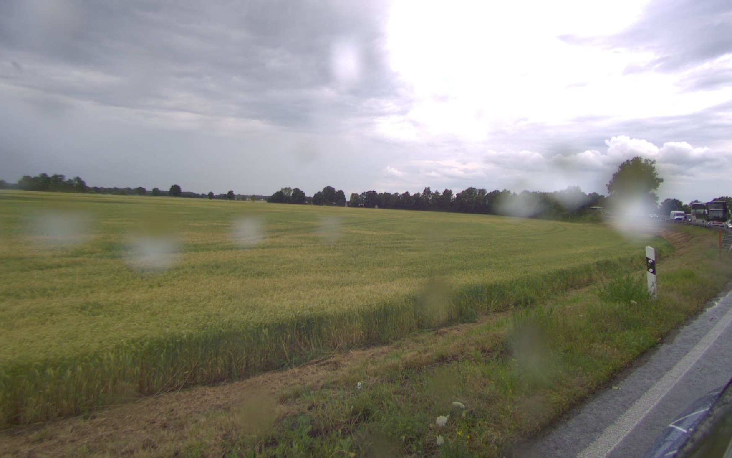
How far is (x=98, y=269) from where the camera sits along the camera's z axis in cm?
1178

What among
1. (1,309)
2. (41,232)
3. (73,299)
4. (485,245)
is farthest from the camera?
(485,245)

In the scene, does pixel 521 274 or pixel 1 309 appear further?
pixel 521 274

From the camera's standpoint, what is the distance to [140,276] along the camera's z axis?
1081 cm

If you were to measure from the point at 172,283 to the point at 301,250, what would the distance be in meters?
9.45

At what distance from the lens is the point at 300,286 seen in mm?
10296

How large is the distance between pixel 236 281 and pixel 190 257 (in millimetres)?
5938

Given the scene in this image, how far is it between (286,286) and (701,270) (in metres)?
11.6

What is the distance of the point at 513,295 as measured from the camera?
11.3m

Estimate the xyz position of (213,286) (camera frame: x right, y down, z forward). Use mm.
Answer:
(-3695, 1341, 9972)

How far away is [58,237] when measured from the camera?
2072cm

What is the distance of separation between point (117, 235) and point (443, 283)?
2005cm

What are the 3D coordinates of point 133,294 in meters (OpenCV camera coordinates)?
(-4.91, 1.34, 8.60)

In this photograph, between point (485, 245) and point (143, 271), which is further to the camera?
point (485, 245)

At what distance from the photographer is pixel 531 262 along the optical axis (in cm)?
1756

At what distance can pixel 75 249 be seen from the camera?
16.3 m

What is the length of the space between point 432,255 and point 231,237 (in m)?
12.5

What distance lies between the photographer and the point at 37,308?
723 centimetres

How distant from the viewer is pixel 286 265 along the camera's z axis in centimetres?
1379

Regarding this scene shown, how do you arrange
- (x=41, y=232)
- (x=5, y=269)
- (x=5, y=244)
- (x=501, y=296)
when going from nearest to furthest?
(x=501, y=296) → (x=5, y=269) → (x=5, y=244) → (x=41, y=232)

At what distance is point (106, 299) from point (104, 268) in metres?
4.74

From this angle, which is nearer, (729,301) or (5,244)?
(729,301)

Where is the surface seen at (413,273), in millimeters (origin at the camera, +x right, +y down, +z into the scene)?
(1546, 1364, 13531)
